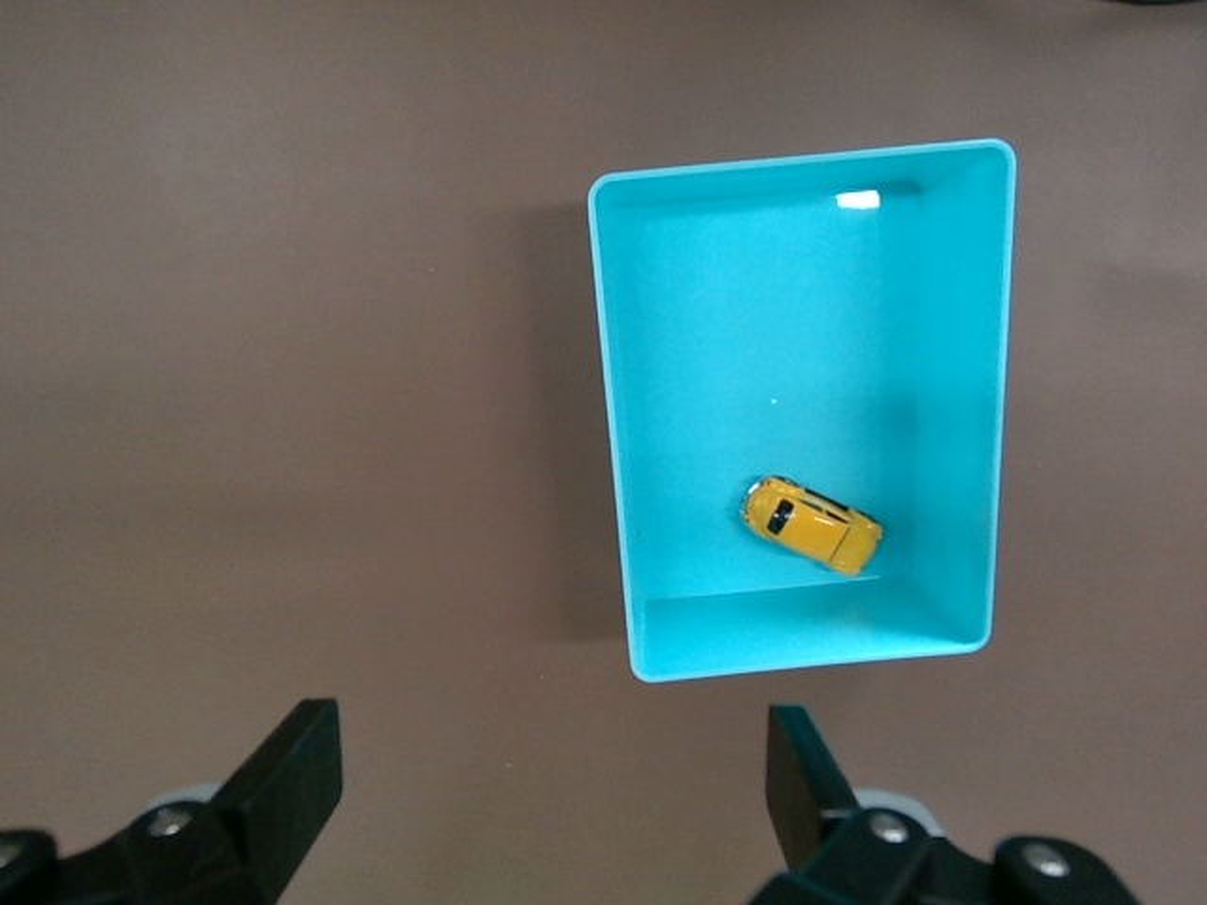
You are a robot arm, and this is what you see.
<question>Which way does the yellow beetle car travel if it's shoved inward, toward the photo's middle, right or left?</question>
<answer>left</answer>
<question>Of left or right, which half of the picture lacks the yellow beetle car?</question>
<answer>left</answer>
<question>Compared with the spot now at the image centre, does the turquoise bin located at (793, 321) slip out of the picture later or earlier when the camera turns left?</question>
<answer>earlier</answer>
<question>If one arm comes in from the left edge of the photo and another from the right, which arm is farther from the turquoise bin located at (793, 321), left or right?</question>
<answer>left</answer>
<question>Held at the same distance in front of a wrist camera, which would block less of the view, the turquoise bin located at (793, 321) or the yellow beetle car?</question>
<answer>the yellow beetle car</answer>
